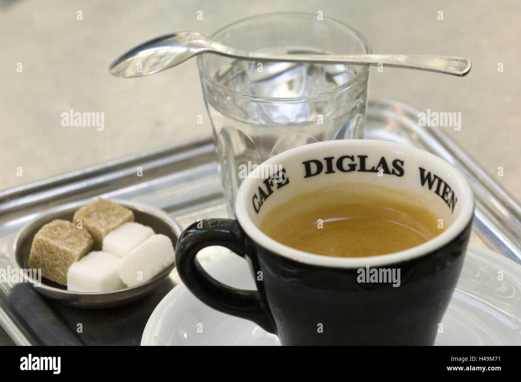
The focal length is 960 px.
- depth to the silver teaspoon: 382 mm.
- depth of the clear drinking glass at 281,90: 404 mm.
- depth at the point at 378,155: 305 mm.
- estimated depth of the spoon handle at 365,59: 361 mm.
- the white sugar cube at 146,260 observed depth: 364 mm.
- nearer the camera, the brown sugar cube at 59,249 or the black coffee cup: The black coffee cup.
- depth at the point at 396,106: 471 mm.
